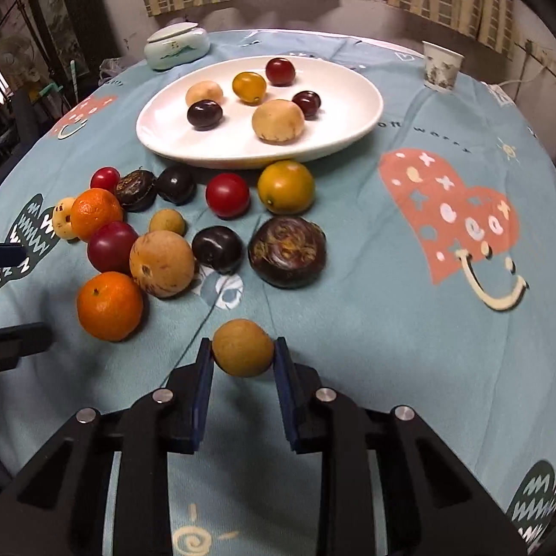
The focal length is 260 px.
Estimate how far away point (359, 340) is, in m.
0.137
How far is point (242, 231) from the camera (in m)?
0.178
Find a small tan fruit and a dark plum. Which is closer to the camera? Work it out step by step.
Small tan fruit: at (242, 347), depth: about 10.7 cm
Dark plum: at (204, 115), depth: about 21.5 cm
Compare the depths: 10.7 < 21.5
Closer to the camera: small tan fruit
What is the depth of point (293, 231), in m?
0.147
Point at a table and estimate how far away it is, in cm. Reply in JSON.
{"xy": [397, 342], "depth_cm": 13.2}
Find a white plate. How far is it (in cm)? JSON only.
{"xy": [356, 119], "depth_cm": 20.1}
